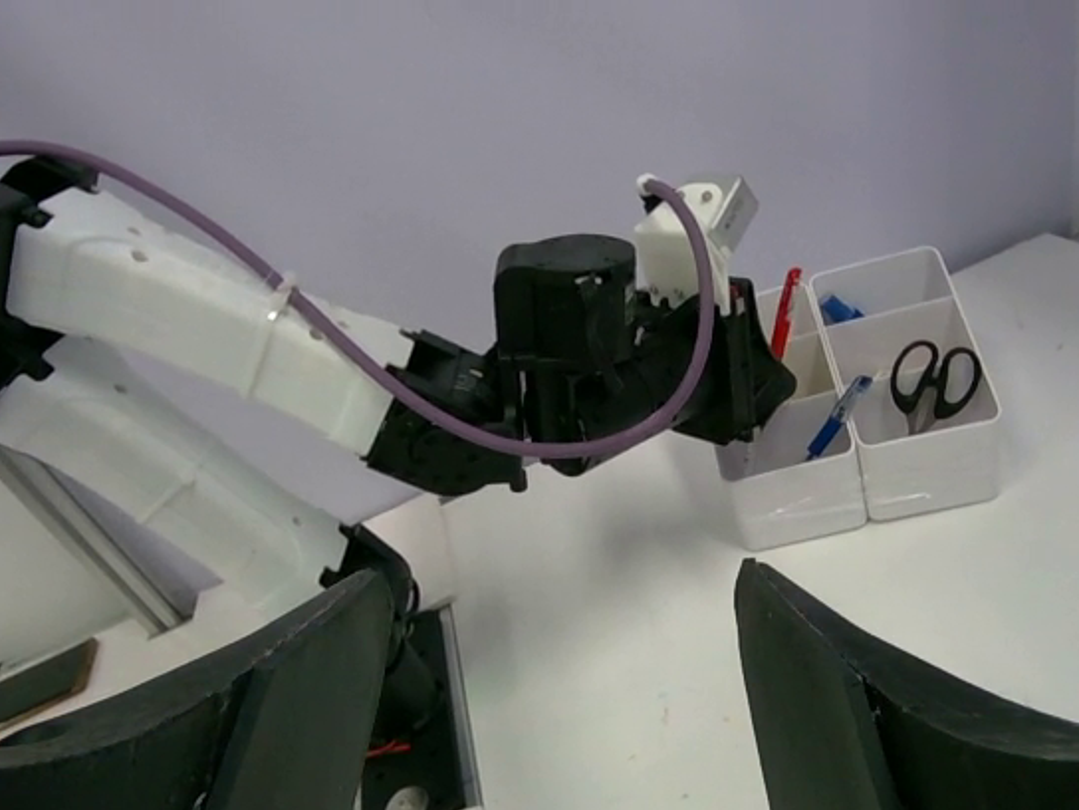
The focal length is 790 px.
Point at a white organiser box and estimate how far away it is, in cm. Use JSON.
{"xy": [945, 467], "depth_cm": 53.0}
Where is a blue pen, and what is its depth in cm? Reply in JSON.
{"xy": [859, 382], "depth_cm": 52.6}
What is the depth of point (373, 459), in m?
0.409
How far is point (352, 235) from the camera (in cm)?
67.0
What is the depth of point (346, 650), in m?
0.122
